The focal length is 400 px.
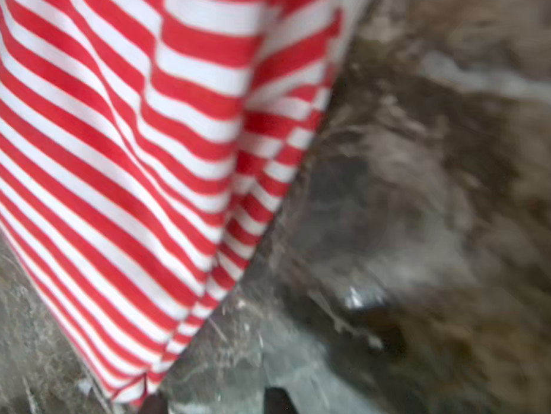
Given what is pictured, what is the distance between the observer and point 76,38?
10.4 cm

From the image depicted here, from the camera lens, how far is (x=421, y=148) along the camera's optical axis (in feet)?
0.277

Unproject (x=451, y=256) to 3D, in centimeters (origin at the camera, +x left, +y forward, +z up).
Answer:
(-3.4, 8.6, -0.9)

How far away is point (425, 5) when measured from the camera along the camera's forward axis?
0.256ft

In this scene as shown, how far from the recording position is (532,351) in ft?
0.270

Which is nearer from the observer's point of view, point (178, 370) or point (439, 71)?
point (439, 71)

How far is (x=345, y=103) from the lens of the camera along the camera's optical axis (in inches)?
3.57

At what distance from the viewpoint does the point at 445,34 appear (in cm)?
7.8

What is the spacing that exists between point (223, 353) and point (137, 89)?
8.2 cm

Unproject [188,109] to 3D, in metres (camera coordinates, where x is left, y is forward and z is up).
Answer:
(0.017, 0.076, 0.018)

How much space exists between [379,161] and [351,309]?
0.113 ft

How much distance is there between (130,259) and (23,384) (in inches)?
8.64

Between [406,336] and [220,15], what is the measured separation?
0.074m

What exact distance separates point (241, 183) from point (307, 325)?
0.135 feet

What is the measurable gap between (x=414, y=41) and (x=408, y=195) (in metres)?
0.029

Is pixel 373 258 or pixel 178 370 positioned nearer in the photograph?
pixel 373 258

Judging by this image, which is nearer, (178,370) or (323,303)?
(323,303)

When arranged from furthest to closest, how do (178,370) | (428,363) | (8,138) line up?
(178,370) > (8,138) > (428,363)

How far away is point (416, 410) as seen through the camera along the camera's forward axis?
0.320 ft

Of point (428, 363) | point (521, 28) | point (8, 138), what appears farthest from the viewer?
point (8, 138)

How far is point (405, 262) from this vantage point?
0.299ft

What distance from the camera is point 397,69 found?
0.273 ft

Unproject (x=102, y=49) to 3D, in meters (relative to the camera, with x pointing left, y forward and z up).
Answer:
(0.044, 0.095, 0.038)
